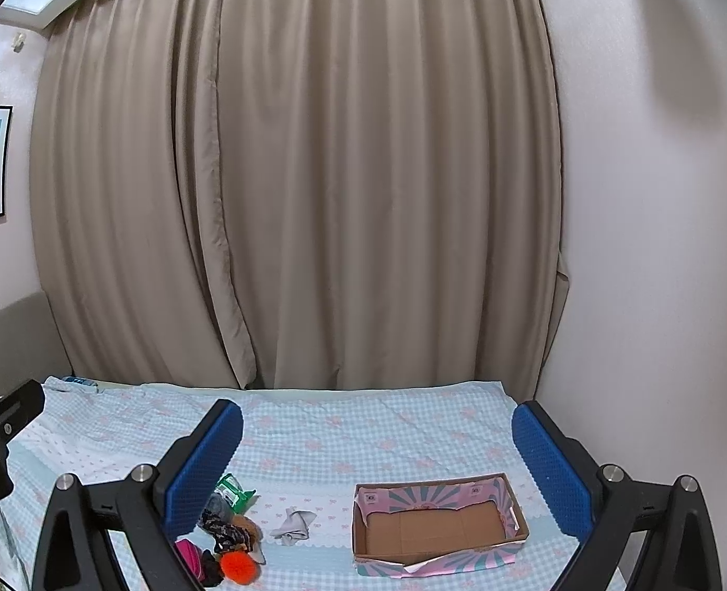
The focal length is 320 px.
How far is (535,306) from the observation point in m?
0.98

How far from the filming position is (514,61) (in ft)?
2.45

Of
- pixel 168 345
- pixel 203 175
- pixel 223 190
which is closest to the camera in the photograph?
pixel 203 175

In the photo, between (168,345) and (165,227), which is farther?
(168,345)

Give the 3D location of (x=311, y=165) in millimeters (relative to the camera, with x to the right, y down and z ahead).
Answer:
(-151, -377, 865)

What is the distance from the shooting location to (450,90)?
79.8 centimetres

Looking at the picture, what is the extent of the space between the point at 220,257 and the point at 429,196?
2.115ft

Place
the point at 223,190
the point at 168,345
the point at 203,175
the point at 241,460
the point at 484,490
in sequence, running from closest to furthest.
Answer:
the point at 484,490 → the point at 241,460 → the point at 203,175 → the point at 223,190 → the point at 168,345

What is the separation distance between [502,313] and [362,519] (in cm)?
79.4

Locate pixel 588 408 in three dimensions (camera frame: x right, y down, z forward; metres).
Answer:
(0.641, 0.313, 0.706)

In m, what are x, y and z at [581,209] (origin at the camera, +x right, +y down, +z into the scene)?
(0.627, -0.257, 0.748)

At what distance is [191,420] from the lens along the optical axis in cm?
85.4

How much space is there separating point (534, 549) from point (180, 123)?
144.6 cm

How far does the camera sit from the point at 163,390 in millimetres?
976

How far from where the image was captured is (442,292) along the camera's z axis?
0.99 m

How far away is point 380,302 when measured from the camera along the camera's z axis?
1011 mm

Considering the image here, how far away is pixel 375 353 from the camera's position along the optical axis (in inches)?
42.01

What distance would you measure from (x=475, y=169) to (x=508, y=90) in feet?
1.03

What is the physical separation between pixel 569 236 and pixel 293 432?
100.0 cm

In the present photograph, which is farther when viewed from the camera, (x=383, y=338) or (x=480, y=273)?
(x=383, y=338)

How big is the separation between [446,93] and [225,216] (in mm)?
767

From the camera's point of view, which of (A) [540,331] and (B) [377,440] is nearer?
(B) [377,440]

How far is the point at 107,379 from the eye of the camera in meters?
1.11
